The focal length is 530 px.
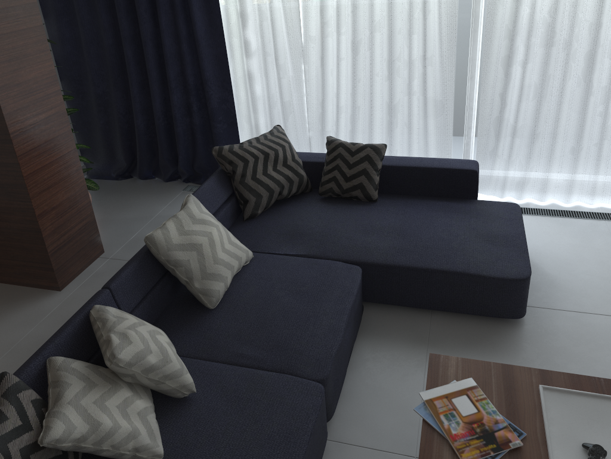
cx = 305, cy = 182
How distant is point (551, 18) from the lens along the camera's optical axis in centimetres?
333

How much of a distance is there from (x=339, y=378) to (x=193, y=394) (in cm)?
64

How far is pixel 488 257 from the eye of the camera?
278 centimetres

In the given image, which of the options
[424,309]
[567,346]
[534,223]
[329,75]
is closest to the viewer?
[567,346]

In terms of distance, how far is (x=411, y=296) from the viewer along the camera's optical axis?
2829 mm

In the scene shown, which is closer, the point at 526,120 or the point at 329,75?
the point at 526,120

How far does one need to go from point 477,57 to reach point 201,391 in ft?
9.42

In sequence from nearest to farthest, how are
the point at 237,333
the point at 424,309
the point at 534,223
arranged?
1. the point at 237,333
2. the point at 424,309
3. the point at 534,223

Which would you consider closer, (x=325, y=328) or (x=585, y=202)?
(x=325, y=328)

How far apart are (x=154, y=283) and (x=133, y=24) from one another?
2529 mm

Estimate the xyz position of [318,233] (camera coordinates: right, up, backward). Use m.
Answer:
(0.08, -0.30, -3.05)

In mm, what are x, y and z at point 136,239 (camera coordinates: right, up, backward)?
(-1222, -415, -3807)

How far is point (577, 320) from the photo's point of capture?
108 inches

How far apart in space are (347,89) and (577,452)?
9.45ft

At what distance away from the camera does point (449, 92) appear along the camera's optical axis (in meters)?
3.79

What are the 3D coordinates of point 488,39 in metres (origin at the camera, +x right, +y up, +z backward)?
(1.22, 0.95, -3.51)

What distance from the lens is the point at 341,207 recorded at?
334cm

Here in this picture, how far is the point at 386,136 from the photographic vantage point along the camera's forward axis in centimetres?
407

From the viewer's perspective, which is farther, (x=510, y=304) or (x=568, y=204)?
(x=568, y=204)

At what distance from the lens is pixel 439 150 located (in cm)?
401

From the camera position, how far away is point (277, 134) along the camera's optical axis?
3.52 m

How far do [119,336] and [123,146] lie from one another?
3.07 meters

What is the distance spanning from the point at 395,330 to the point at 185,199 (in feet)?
4.26
